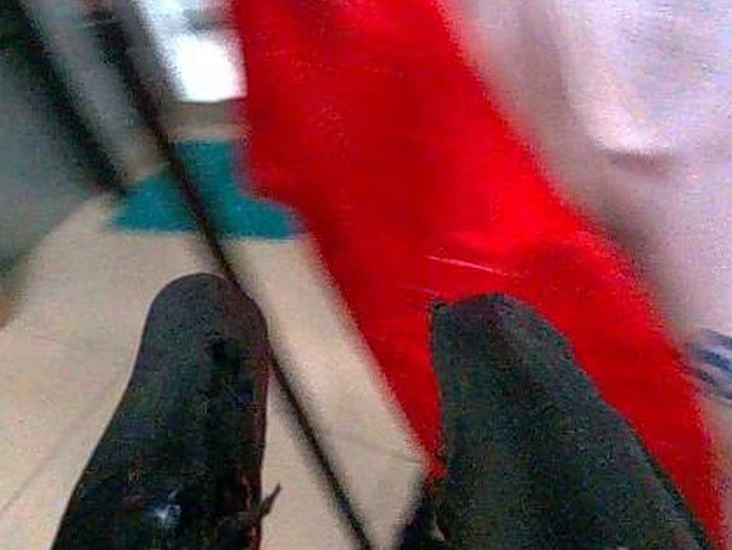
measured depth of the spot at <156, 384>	0.071m
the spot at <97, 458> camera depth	0.064m
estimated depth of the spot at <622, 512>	0.064m
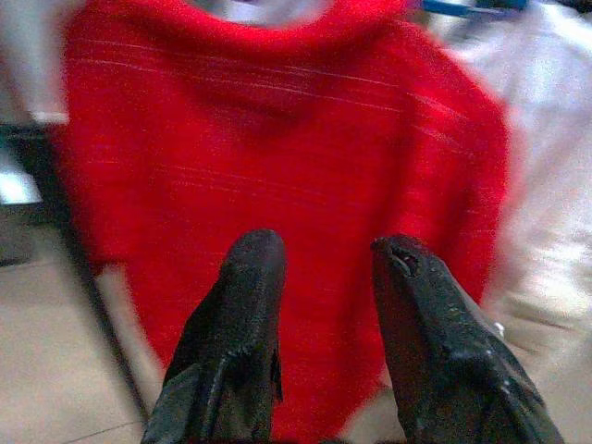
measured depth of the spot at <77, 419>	0.834m
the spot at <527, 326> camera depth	0.516m
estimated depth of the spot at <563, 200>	0.450m
